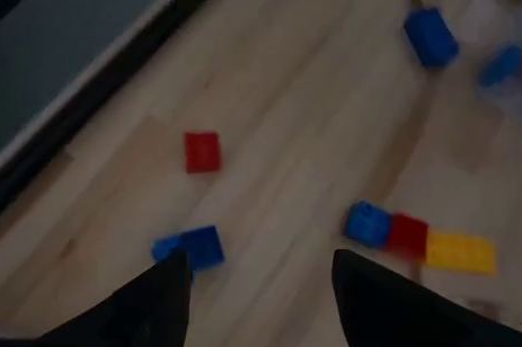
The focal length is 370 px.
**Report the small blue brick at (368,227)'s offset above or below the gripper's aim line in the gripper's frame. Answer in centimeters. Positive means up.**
-7.1

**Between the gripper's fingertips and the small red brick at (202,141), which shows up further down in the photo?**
The gripper's fingertips

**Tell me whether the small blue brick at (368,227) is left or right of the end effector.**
right

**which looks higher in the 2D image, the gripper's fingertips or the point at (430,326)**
The gripper's fingertips

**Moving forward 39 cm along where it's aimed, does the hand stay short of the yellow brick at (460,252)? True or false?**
False

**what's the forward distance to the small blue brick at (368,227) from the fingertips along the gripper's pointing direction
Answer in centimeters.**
19.9

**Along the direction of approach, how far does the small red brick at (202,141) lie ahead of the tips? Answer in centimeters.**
23.3

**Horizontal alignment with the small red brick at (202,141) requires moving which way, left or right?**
left

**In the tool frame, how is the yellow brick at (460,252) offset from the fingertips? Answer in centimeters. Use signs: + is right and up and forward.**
(+19.1, -9.4, +19.3)

